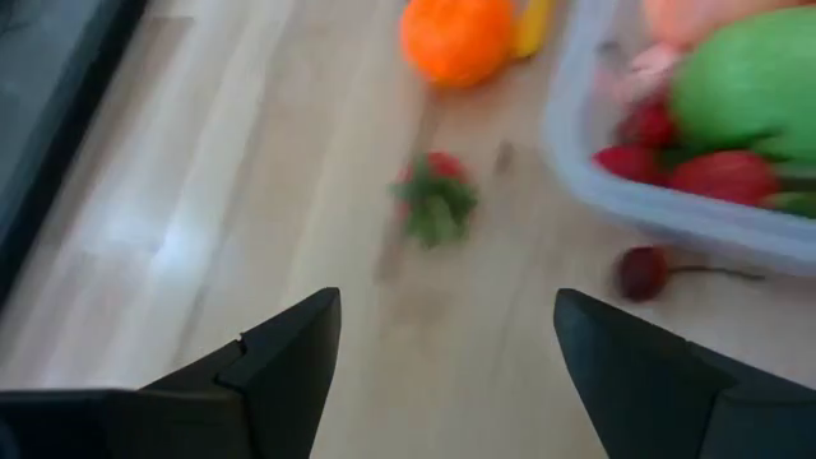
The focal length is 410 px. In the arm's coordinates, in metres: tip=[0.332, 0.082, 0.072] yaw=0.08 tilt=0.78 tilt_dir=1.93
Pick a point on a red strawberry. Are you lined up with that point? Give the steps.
Red strawberry: pixel (729, 176)
Going straight down, the gripper lands at: (481, 341)
Offset right in the image ≈ 0.091 m
Offset up in the image ≈ 0.047 m
Image right, in the arm's axes = (cos(yaw), sin(yaw)) = (cos(0.08), sin(0.08)) = (0.997, 0.080)
Image up, in the arm's axes = (-sin(yaw), cos(yaw)) = (-0.080, 0.997)
Move = offset right × image right + offset up × image up = 0.091 × (0.997, 0.080) + 0.047 × (-0.080, 0.997) = (0.087, 0.054) m
Target = tip + move = (0.332, 0.082) + (0.087, 0.054) = (0.419, 0.136) m
Length of the move = √(0.087² + 0.054²) = 0.102 m
Lined up (within 0.02 m)? 0.102 ≥ 0.02, so no
